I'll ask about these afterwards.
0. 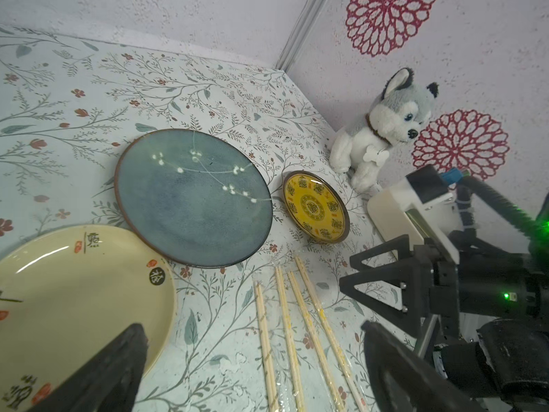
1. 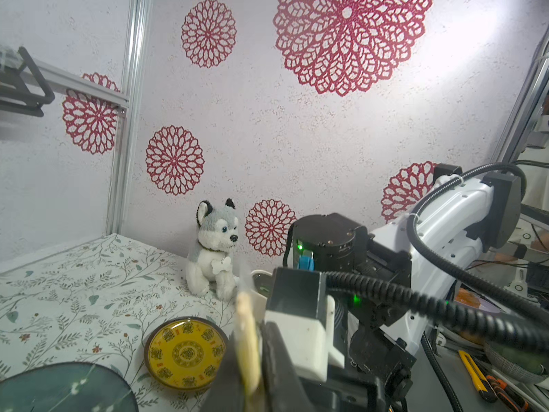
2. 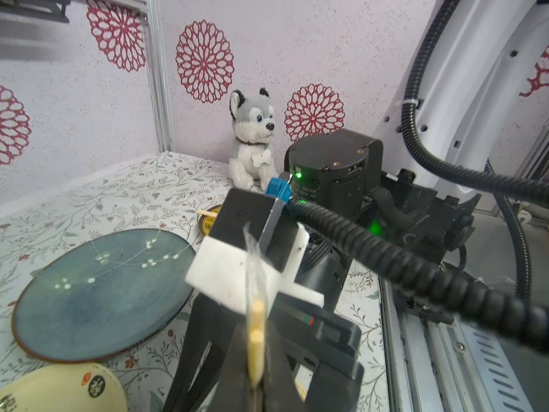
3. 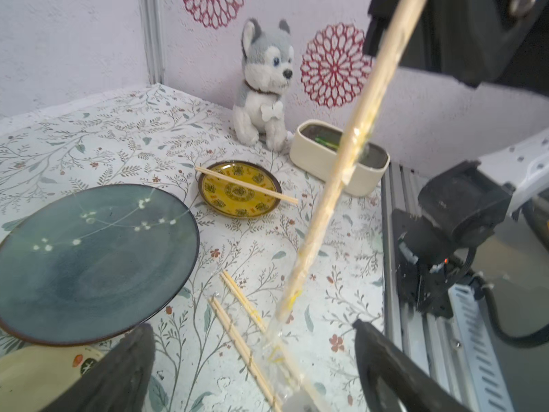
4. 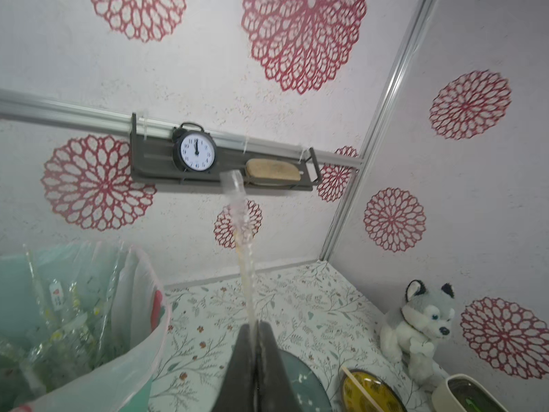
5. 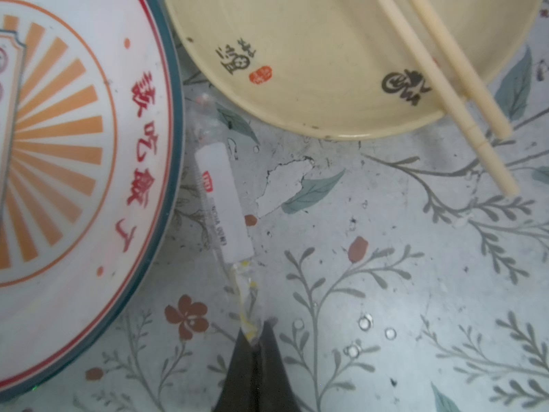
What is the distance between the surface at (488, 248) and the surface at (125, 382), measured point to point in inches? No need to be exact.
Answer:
7
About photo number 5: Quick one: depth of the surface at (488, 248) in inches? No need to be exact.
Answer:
4
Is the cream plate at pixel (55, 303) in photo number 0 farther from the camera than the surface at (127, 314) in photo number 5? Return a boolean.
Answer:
true
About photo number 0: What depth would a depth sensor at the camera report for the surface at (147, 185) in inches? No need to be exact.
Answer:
11
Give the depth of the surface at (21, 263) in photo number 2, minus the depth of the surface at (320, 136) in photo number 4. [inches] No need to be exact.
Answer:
-16
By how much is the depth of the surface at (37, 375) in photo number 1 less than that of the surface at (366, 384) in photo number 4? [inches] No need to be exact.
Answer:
11
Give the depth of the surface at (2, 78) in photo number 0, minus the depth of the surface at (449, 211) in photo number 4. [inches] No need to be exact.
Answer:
-18
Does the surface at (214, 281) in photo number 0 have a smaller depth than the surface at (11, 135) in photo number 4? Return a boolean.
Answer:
true
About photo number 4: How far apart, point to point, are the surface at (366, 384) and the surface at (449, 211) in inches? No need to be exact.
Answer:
20
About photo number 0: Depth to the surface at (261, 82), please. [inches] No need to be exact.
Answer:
25
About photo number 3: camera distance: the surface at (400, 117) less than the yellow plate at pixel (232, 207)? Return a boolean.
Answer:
false
